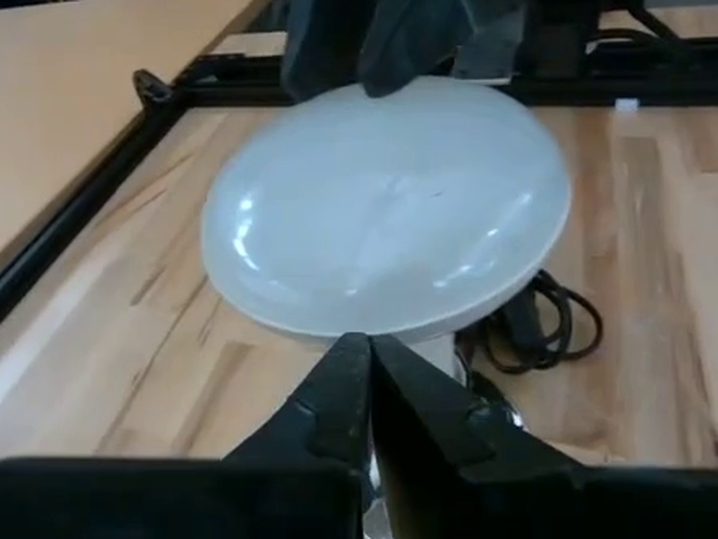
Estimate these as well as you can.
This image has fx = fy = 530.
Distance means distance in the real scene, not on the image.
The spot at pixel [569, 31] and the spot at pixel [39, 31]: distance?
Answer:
roughly 85.8 centimetres
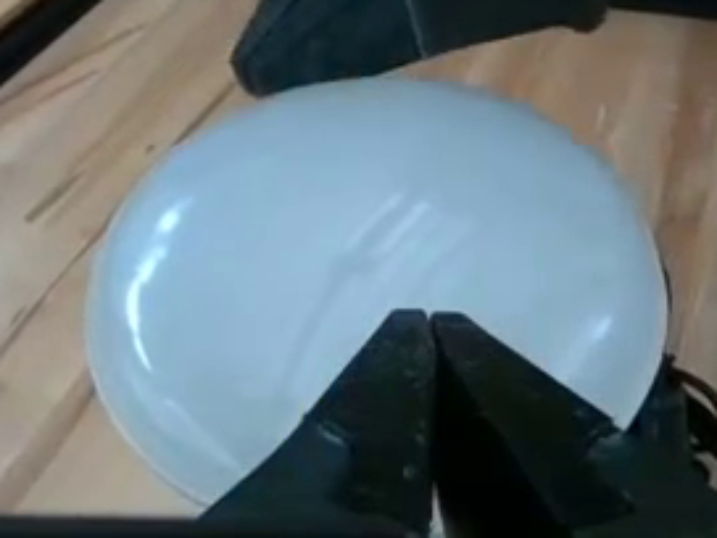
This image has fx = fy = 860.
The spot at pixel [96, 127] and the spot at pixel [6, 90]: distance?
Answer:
roughly 8.1 centimetres
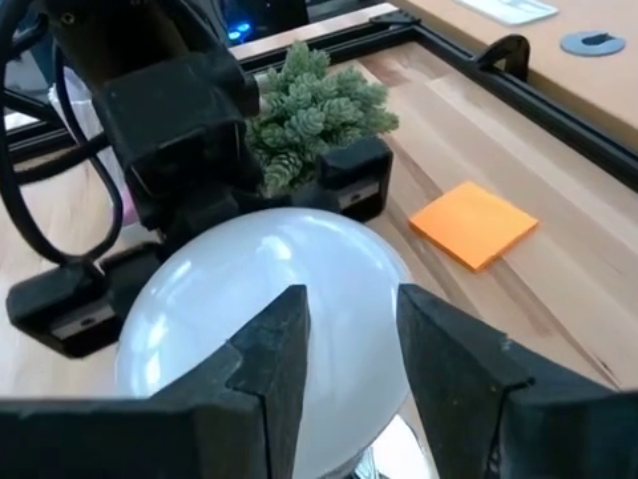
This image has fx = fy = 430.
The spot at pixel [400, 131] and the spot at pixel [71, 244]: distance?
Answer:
roughly 36.9 centimetres
